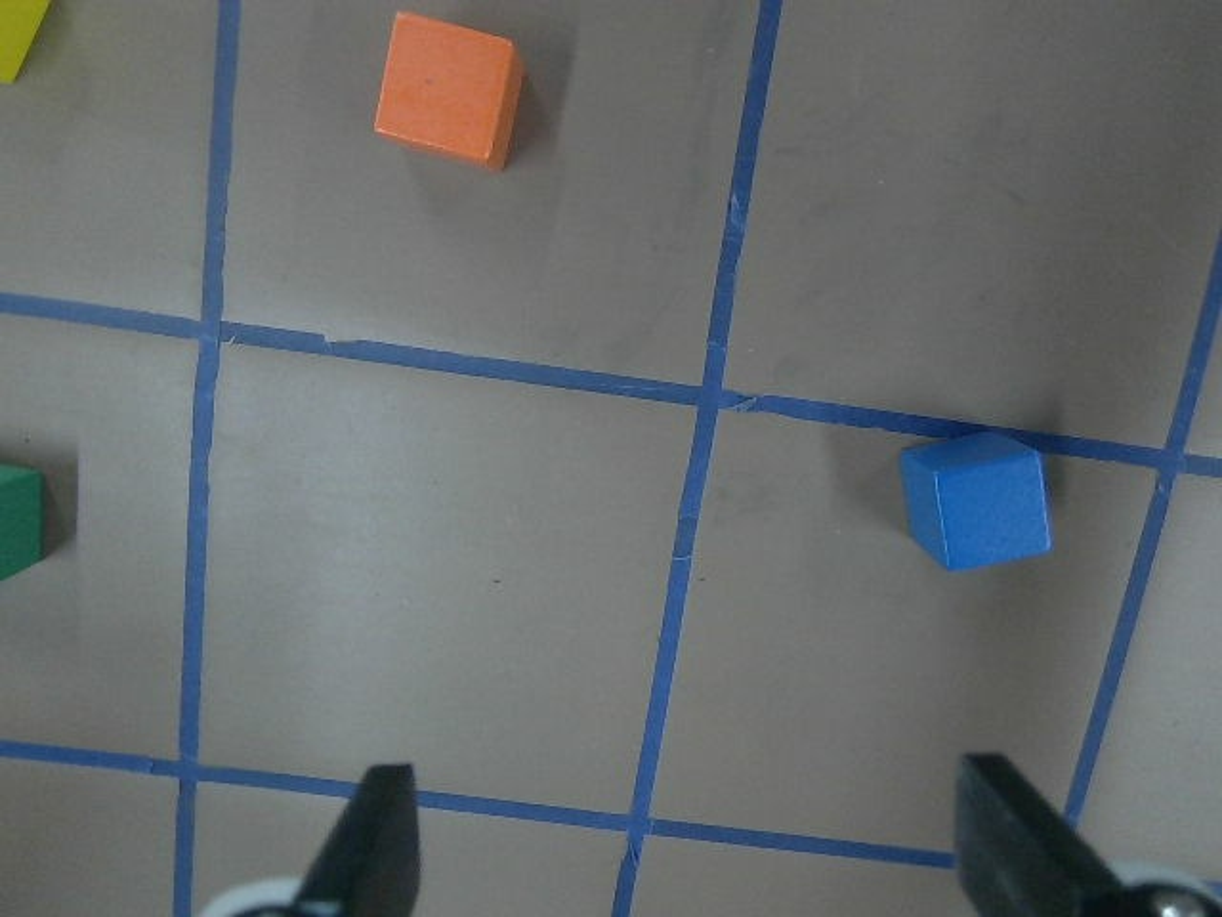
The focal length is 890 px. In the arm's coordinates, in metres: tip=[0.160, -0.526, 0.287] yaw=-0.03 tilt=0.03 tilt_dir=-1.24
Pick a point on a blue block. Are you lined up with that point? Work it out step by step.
Blue block: pixel (974, 488)
Spot straight below the gripper: (633, 490)
Error right in the image ≈ 0.152 m
Error up in the image ≈ 0.008 m
Image right, in the arm's axes = (cos(yaw), sin(yaw)) = (cos(-0.03), sin(-0.03)) = (1.000, -0.030)
Image up, in the arm's axes = (-sin(yaw), cos(yaw)) = (0.030, 1.000)
Move = error right · image right + error up · image up = 0.152 · (1.000, -0.030) + 0.008 · (0.030, 1.000) = (0.152, 0.003) m
Goal = tip + move = (0.160, -0.526) + (0.152, 0.003) = (0.312, -0.523) m
Distance to move = √(0.152² + 0.003²) = 0.152 m
Lined up (within 0.02 m)? 0.152 ≥ 0.02, so no
